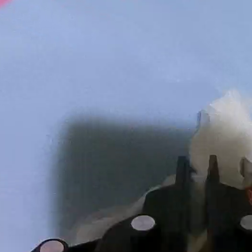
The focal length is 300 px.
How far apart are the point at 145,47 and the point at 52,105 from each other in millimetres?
55

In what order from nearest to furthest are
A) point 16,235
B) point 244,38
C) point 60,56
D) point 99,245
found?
point 99,245 < point 16,235 < point 60,56 < point 244,38

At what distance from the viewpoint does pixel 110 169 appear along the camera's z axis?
0.423ft

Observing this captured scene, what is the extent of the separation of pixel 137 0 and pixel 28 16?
0.060 metres

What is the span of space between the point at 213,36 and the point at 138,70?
51 millimetres

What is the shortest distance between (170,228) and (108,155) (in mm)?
55

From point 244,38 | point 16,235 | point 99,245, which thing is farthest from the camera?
point 244,38

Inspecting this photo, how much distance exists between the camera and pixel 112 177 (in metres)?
0.128

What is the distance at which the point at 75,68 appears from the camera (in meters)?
0.137

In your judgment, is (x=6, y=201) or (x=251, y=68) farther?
(x=251, y=68)

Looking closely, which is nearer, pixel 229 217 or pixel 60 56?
pixel 229 217

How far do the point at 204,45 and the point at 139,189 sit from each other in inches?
3.32

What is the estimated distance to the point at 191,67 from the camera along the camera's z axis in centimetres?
14.8

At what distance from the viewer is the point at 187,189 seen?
0.315 feet

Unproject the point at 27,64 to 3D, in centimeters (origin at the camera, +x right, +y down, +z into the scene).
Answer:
(-4.8, -2.7, 13.3)

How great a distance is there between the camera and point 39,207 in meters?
0.119

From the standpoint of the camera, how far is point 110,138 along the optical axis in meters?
0.132

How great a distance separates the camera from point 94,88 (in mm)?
136

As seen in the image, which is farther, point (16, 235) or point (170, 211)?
point (16, 235)

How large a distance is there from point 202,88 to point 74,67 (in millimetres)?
65

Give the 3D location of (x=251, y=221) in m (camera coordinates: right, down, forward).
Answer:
(0.034, 0.028, 0.075)

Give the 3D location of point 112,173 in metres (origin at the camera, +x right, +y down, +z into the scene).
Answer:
(-0.007, 0.021, 0.129)

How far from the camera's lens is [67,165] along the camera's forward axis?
0.126 metres
